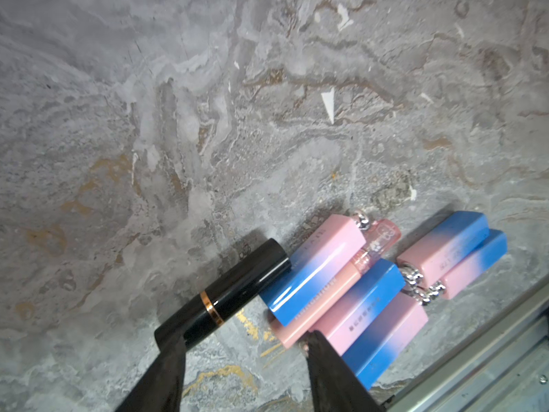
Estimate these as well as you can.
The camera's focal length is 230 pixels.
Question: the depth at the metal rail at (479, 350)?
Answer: In this image, the depth of the metal rail at (479, 350) is roughly 24.2 cm.

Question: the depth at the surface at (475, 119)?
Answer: In this image, the depth of the surface at (475, 119) is roughly 20.5 cm.

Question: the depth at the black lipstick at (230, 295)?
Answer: In this image, the depth of the black lipstick at (230, 295) is roughly 11.2 cm.

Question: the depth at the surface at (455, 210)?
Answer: In this image, the depth of the surface at (455, 210) is roughly 20.7 cm.

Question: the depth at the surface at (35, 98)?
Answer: In this image, the depth of the surface at (35, 98) is roughly 8.9 cm.

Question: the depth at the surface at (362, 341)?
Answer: In this image, the depth of the surface at (362, 341) is roughly 16.3 cm.

